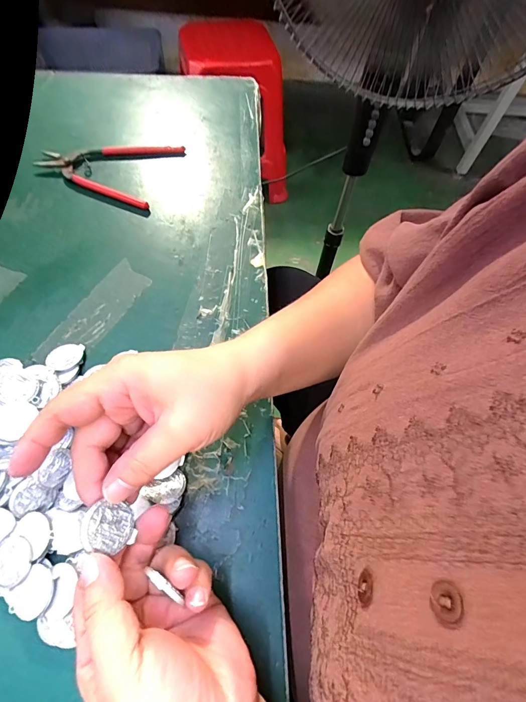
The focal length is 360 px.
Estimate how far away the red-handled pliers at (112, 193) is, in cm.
43.0
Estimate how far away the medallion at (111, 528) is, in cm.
19.4
